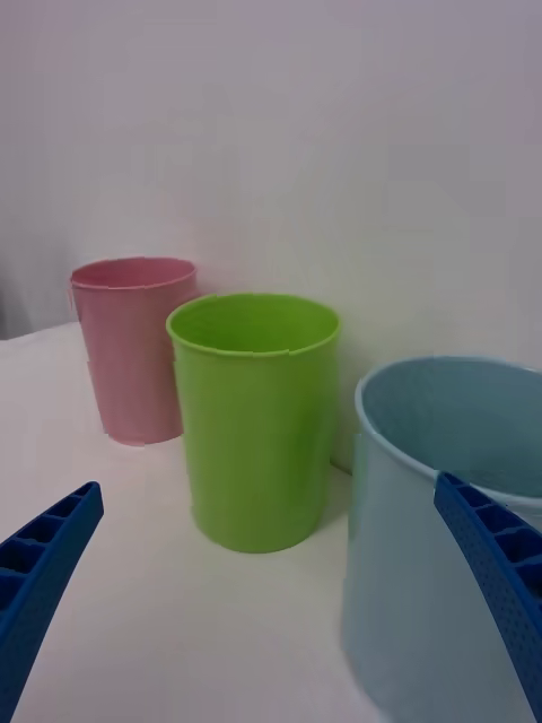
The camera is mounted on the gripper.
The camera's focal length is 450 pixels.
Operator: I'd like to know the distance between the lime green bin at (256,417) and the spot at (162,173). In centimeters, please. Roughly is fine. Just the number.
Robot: 43
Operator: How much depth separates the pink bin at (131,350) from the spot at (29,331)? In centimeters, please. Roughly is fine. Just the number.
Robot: 82
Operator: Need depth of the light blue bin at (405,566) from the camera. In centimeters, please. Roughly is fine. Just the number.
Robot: 25
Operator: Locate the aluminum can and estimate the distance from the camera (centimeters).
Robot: Not in this picture
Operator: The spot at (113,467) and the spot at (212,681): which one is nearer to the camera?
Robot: spot at (212,681)
